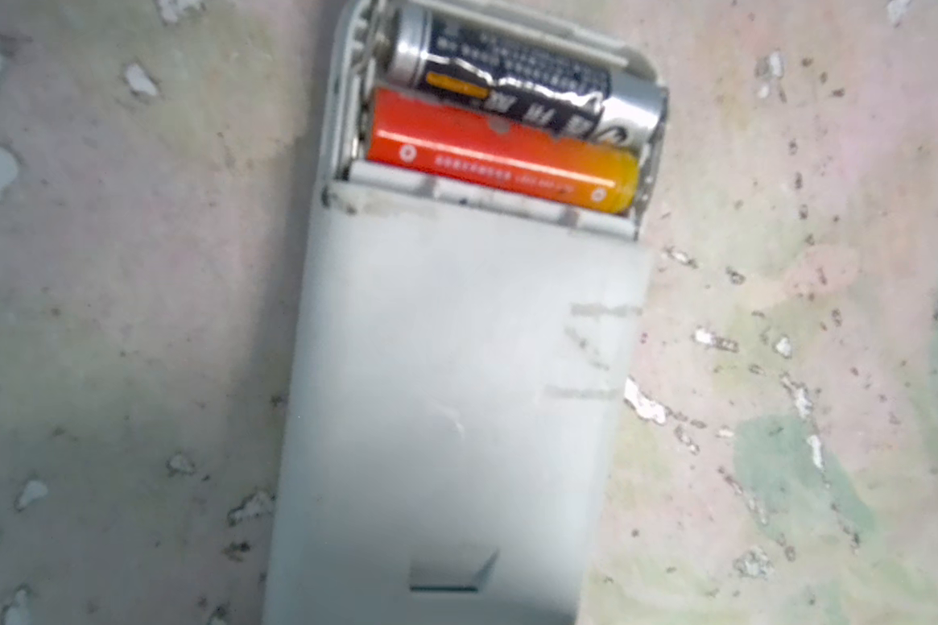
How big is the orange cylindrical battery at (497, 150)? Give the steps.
Physical size ≈ 4.2 cm
Endpoints: (372, 123), (638, 182)
Size in the image = √((638 − 372)² + (182 − 123)²) = 272 px
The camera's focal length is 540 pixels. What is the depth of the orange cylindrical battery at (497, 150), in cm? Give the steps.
Depth = focal length × physical size / size in the image = 540 × 4.2 / 272 = 8.3 cm
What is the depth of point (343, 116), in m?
0.077
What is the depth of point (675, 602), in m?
0.118
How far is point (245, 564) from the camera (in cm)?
9.5
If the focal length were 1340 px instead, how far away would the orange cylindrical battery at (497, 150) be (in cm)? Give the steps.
Depth = focal length × physical size / size in the image = 1340 × 4.2 / 272 = 20.7 cm
